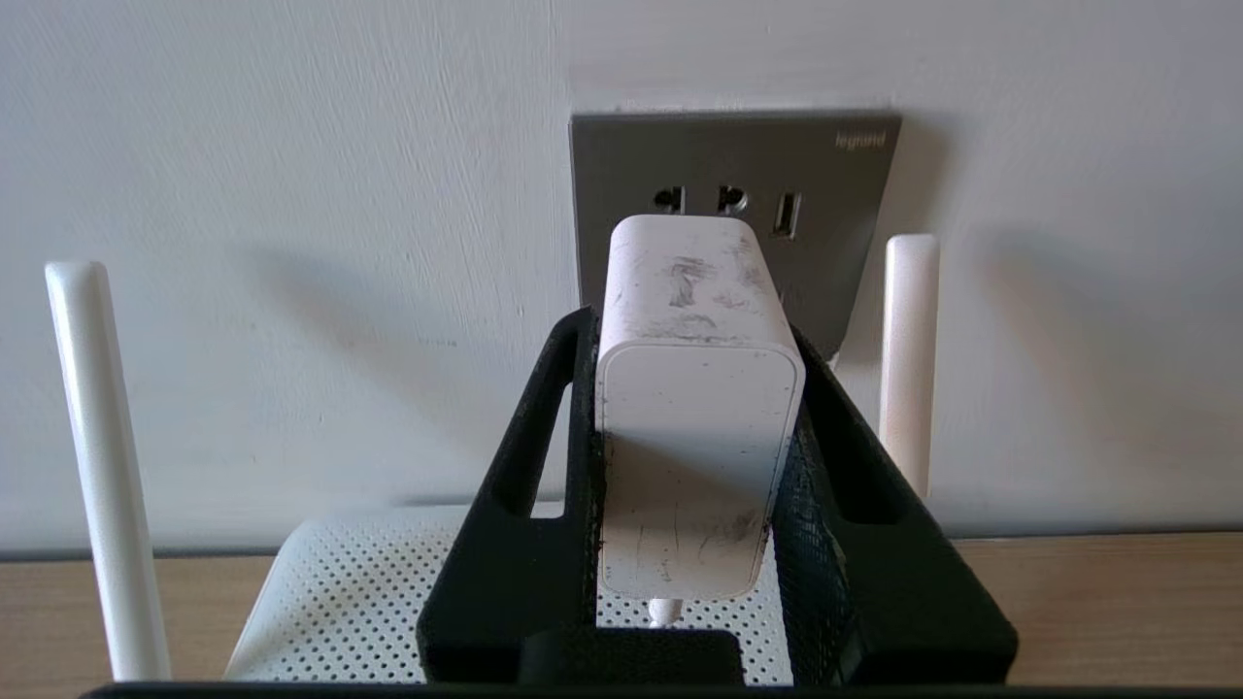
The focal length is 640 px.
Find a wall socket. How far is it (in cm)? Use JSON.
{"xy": [783, 171], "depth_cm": 17.8}
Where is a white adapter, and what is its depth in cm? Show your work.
Position in the image: (701, 370)
Endpoints: (595, 407), (797, 407)
Size in the image = 797 - 595 = 202 px
True size ≈ 3.0 cm
Depth = focal length · true size / size in the image = 640 · 3.0 / 202 = 9.5 cm
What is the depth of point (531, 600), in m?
0.07
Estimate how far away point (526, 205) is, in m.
0.19
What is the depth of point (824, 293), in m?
0.20
